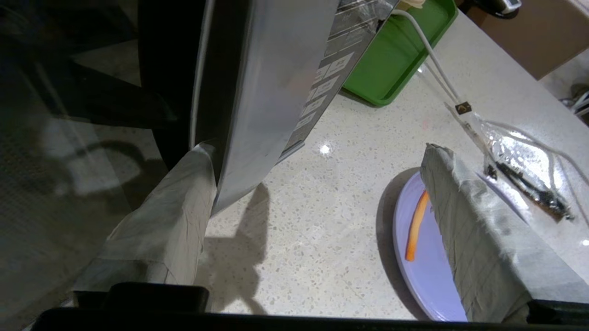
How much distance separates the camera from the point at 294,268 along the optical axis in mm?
251

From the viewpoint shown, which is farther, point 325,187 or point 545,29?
point 545,29

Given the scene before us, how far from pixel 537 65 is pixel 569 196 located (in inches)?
51.75

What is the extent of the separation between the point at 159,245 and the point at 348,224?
9.16 inches

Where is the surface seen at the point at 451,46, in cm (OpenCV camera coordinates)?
(26.6, -20.6, 50.6)

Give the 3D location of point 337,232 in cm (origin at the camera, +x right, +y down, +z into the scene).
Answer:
(3.8, 6.3, 27.9)

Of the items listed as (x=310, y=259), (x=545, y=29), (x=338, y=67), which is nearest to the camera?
(x=338, y=67)

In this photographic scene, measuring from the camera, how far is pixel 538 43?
1.35 meters

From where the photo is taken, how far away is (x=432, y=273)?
11.88 inches

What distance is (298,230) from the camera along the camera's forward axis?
26.6 centimetres

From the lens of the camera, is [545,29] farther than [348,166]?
Yes

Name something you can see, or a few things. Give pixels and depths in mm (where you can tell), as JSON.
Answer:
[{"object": "silver handle strip", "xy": [266, 92]}, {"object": "clear wrapper", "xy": [520, 156]}, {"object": "orange fry", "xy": [416, 225], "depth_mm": 316}]

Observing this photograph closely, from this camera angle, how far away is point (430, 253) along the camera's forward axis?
0.31m

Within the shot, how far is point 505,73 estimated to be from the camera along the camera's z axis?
537mm

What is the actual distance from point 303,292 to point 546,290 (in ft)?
0.66

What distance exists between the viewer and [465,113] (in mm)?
446

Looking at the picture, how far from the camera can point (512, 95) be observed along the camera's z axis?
0.52 meters

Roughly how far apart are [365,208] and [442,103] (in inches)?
8.96
